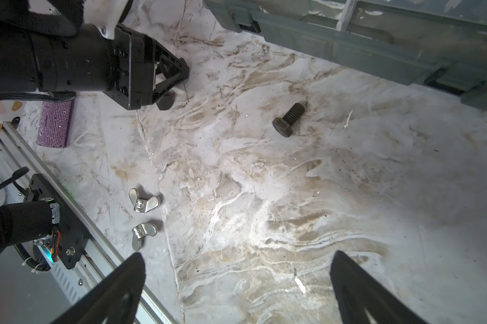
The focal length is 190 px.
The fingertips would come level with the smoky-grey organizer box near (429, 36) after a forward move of 13.8 cm.
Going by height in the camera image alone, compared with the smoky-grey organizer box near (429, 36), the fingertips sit lower.
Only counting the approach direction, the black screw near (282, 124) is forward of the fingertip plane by 12.5 cm.
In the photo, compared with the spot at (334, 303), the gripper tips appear higher.
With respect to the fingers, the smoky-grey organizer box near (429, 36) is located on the right.
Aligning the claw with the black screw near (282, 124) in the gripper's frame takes 4.4 cm to the right and 2.6 cm up.
